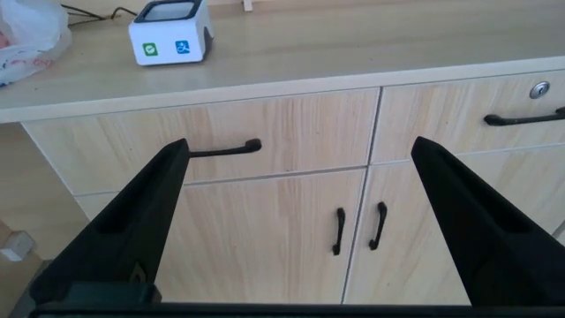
Work out how far the spot at <430, 124> is from the spot at <195, 172>.
(1) 1774 millimeters
(2) 819 millimeters
(3) 378 millimeters
=> 3
Work out how far the spot at <287, 191> is from the spot at <38, 87>.
(1) 396 millimeters
(2) 578 millimeters
=> 1
Work out how far the spot at <13, 183> is from the spot at <415, 87>.
(1) 1273 millimeters
(2) 651 millimeters
=> 1
How far off is the spot at <13, 183> from whoever took this picture?
(1) 987 millimeters
(2) 458 millimeters
=> 1
What's the range from the camera to the spot at <512, 34>?
(1) 249 millimeters
(2) 889 millimeters
(3) 470 millimeters
=> 3
